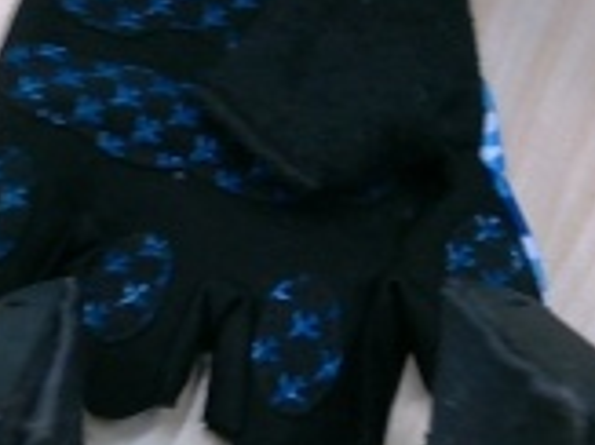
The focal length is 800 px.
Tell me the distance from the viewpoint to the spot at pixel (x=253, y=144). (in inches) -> 4.8 inches from the camera.
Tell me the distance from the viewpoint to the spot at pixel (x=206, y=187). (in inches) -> 4.8 inches from the camera.
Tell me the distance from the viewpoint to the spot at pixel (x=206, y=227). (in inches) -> 4.7 inches from the camera.
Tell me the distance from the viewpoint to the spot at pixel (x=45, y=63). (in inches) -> 5.0 inches from the camera.
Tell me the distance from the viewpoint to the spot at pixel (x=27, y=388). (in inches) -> 2.8 inches from the camera.
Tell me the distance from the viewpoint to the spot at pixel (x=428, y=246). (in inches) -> 4.7 inches from the camera.
